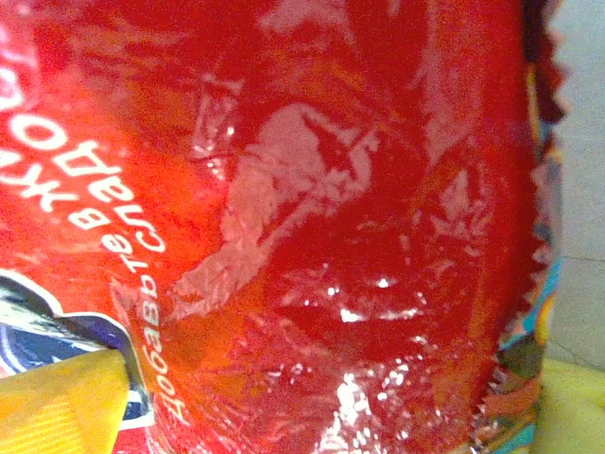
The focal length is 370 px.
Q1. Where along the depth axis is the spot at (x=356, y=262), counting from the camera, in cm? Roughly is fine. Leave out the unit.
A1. 6

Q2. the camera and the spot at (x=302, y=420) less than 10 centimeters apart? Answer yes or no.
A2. yes

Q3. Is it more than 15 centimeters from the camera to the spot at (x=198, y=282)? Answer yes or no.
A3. no

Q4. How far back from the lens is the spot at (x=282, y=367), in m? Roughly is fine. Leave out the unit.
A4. 0.06

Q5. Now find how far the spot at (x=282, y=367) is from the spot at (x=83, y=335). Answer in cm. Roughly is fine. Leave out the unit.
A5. 5

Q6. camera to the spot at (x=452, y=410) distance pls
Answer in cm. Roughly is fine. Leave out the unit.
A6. 7

